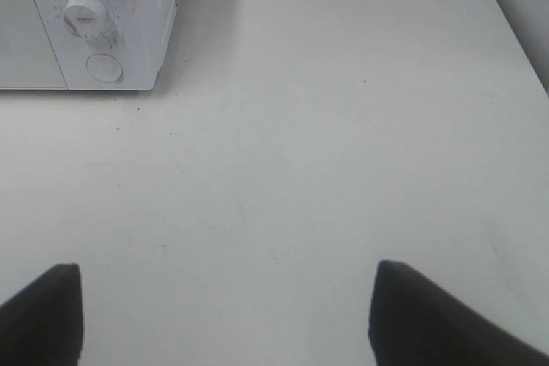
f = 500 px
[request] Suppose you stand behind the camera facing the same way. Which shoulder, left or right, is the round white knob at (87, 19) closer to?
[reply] Left.
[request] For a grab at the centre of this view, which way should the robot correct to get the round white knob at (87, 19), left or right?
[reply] Left.
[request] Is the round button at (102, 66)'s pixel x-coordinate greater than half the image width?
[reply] No.
